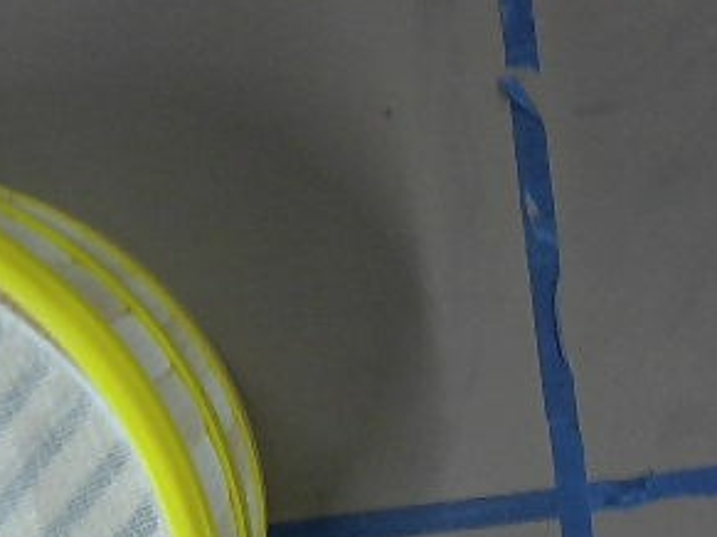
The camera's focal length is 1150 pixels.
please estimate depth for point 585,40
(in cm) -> 35.8
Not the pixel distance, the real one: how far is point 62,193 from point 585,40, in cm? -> 16.7
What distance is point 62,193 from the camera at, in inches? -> 14.0
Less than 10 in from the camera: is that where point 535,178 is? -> no
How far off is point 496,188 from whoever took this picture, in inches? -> 14.1
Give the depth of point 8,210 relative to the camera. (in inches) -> 11.1
